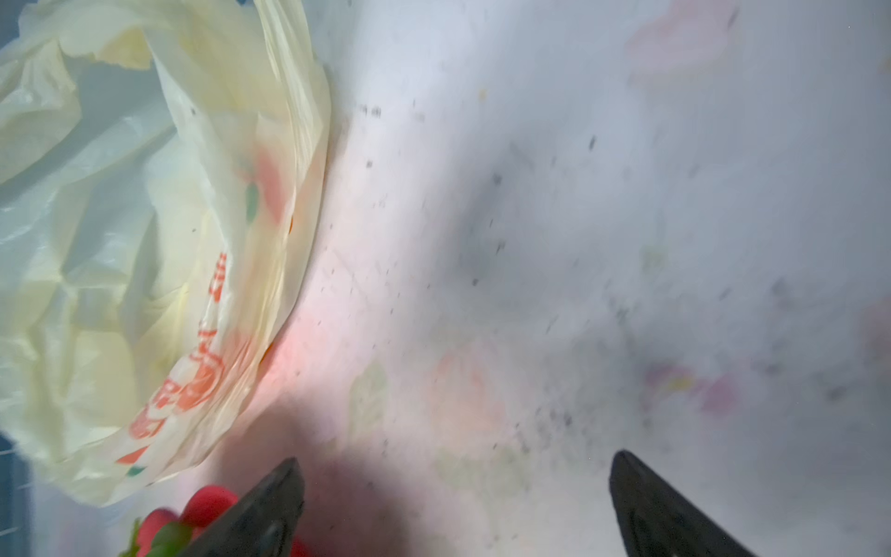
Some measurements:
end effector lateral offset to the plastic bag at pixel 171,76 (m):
left by 0.116
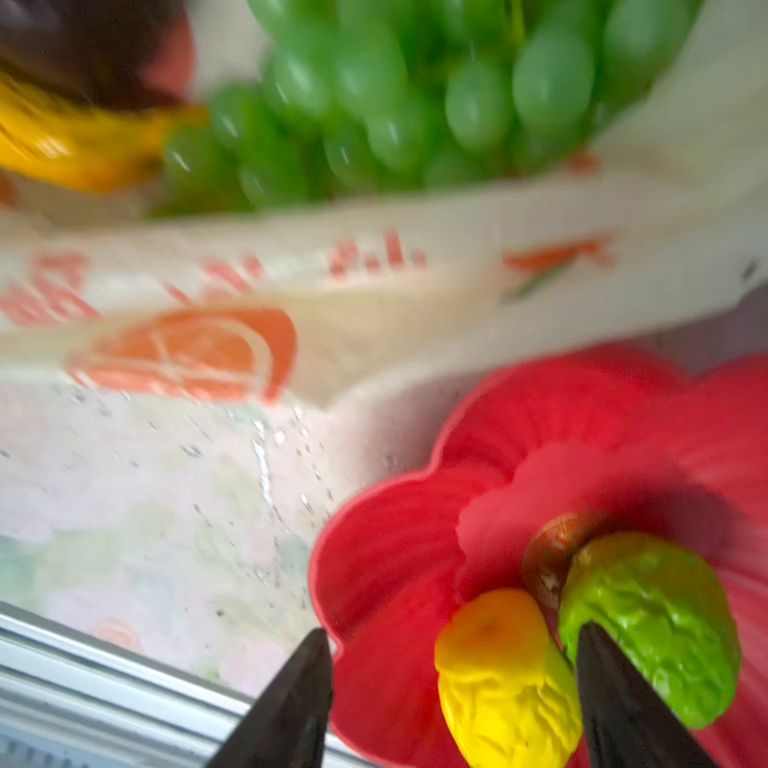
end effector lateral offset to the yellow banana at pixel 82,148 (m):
left by 0.110
